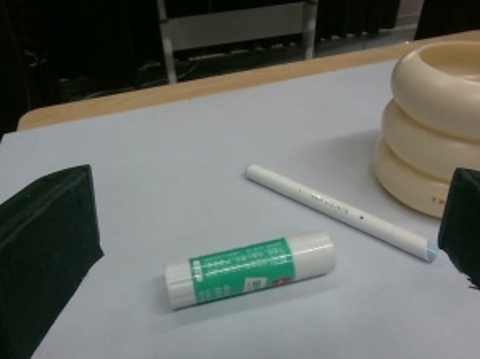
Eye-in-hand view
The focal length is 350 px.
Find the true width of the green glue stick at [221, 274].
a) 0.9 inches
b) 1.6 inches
a
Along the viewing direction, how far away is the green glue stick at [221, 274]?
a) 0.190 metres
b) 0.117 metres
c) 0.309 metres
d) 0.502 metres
a
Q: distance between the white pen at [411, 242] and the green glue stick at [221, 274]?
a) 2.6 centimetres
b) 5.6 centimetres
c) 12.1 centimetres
c
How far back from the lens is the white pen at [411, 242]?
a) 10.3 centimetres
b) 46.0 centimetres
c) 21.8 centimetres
c
